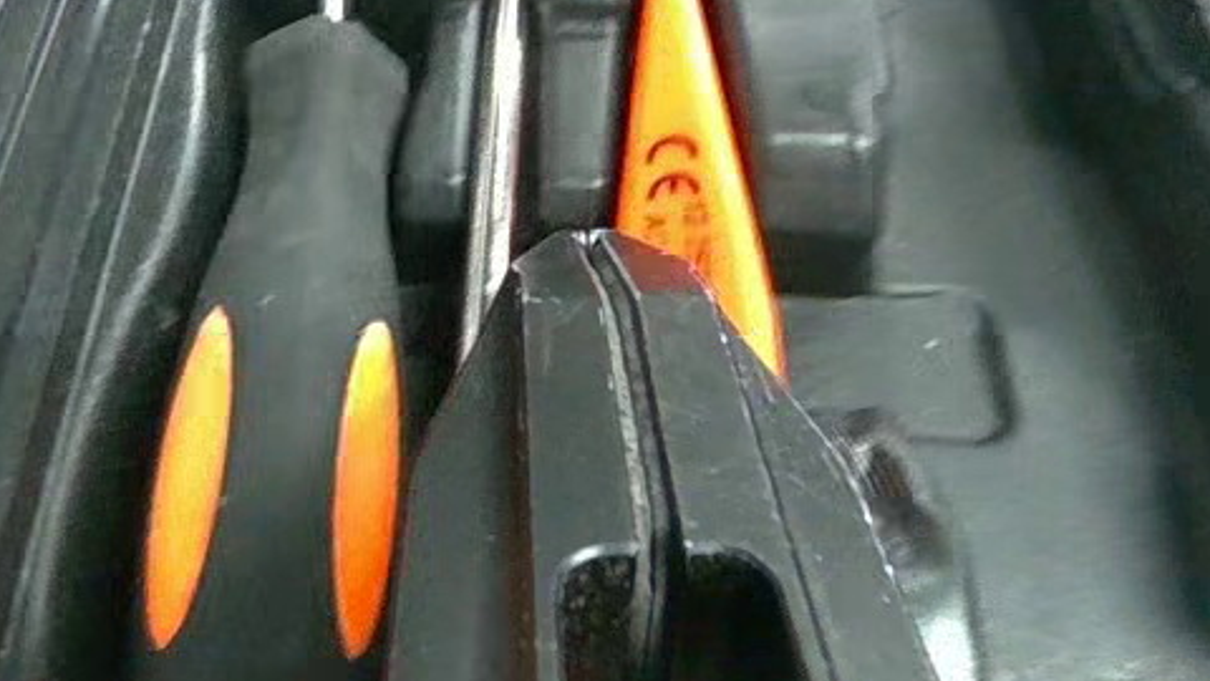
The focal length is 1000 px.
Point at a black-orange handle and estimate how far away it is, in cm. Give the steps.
Position in the image: (278, 455)
Edge pixels: (174, 387), (402, 413)
Span in the image = sqrt((402 - 174)^2 + (413 - 387)^2) = 229 px
Physical span: about 2.1 cm
Depth = focal length * physical span / span in the image = 1000 * 2.1 / 229 = 9.2 cm
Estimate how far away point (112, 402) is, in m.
0.093
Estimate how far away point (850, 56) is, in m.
0.114
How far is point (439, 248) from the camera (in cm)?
11.2
